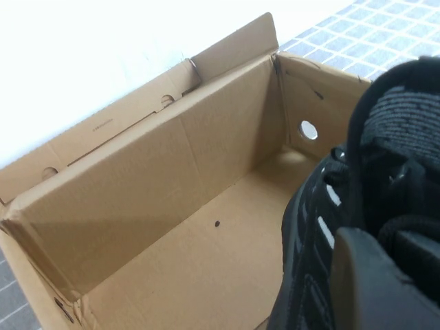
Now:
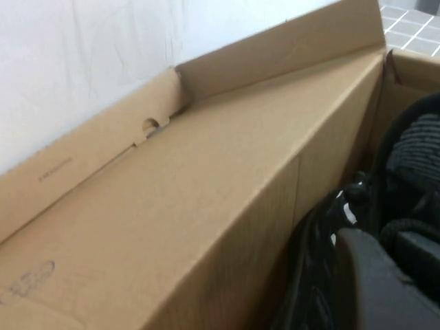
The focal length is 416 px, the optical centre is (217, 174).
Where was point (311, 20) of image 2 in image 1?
[247, 30]
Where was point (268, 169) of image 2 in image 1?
[161, 124]
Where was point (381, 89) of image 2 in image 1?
[282, 77]
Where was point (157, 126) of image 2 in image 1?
[172, 100]
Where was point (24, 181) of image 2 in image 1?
[84, 130]
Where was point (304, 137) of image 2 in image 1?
[189, 108]
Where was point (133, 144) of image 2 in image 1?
[154, 111]
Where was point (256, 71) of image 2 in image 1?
[227, 62]
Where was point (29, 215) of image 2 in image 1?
[87, 149]
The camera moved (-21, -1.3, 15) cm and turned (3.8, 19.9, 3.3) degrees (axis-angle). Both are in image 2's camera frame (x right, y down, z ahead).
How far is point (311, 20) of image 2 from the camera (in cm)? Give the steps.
In image 1: (247, 30)
Lens distortion: small
With the camera's turn undone = (247, 30) rotated by (-3.8, -19.9, -3.3) degrees = (93, 58)
Shift in x = 93 - 311 = -218 px
Pixels from centre = 93 - 217 = -124 px
Depth = (focal length × move right - pixels from centre × move ahead) / shift = (416 × (-21) - (-124) × 15) / (-218) = (-8736 - (-1860)) / (-218) = -6876 / (-218) = 31.5 cm
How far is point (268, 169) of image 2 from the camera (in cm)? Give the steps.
In image 1: (161, 124)
Lens distortion: small
With the camera's turn undone = (161, 124) rotated by (-3.8, -19.9, -3.3) degrees = (-2, 156)
Shift in x = -2 - 268 = -270 px
Pixels from centre = -2 - 217 = -219 px
Depth = (focal length × move right - pixels from centre × move ahead) / shift = (416 × (-21) - (-219) × 15) / (-270) = (-8736 - (-3285)) / (-270) = -5451 / (-270) = 20.2 cm
